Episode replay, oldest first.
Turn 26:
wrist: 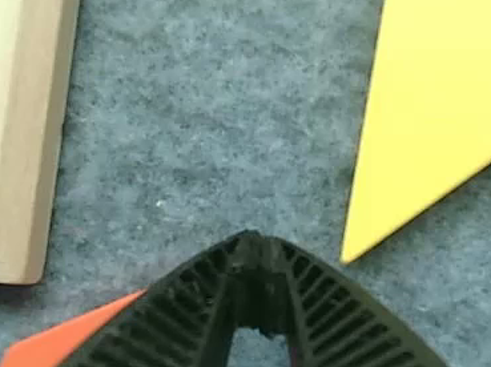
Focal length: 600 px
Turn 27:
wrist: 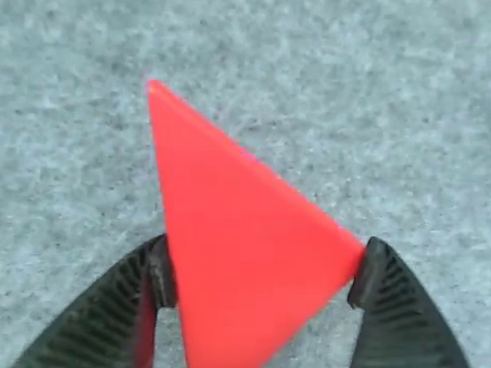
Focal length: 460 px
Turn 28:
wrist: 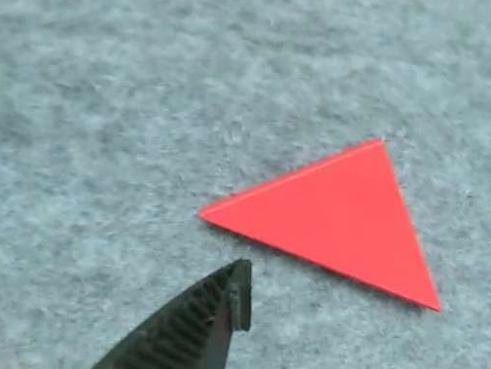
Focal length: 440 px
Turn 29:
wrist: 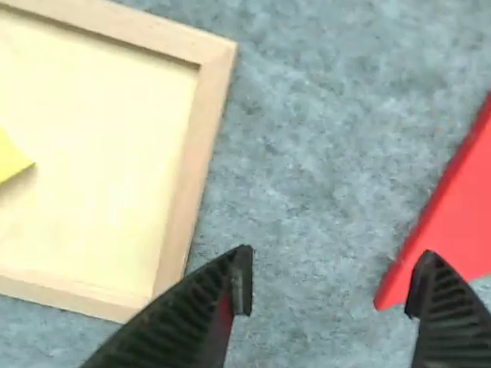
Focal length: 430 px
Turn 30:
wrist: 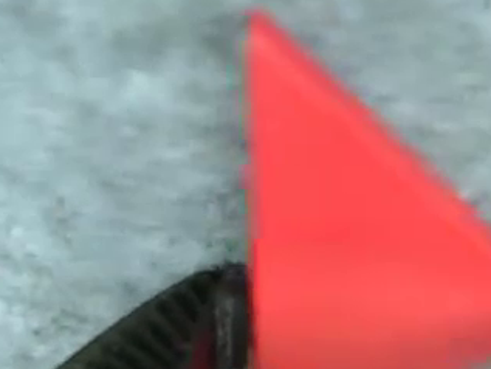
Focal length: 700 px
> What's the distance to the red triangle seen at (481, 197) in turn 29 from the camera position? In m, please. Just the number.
0.149
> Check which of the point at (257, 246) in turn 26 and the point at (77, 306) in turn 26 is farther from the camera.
point at (77, 306) in turn 26
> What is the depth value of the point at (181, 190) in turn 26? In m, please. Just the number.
0.141
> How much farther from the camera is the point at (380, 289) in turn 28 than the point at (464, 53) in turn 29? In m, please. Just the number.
0.021
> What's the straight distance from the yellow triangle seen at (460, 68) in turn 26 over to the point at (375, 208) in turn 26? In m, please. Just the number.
0.035
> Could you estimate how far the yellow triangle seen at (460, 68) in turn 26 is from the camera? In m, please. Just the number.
0.124
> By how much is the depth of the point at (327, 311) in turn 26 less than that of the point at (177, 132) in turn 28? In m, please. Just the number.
0.051
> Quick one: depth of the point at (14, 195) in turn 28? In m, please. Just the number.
0.156
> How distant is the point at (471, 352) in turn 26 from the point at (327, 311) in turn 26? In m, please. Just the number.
0.046
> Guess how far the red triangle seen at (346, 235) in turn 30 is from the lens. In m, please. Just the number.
0.098
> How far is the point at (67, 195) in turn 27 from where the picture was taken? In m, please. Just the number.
0.139
